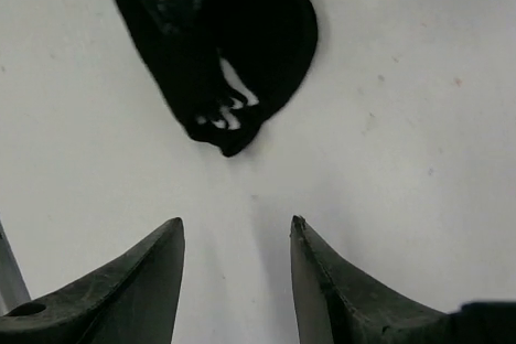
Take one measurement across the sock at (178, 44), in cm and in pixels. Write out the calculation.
Physical span: about 3.2 cm
Edge pixels: (147, 65), (207, 26)
Apparent span = sqrt((207 - 147)^2 + (65 - 26)^2) = 72 px
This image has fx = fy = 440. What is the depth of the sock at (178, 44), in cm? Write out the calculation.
Depth = focal length * physical span / apparent span = 440 * 3.2 / 72 = 19.6 cm
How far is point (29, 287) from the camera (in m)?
0.237
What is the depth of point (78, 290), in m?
0.088
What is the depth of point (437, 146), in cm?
18.8
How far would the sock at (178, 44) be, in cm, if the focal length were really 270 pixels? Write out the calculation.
Depth = focal length * physical span / apparent span = 270 * 3.2 / 72 = 12.0 cm
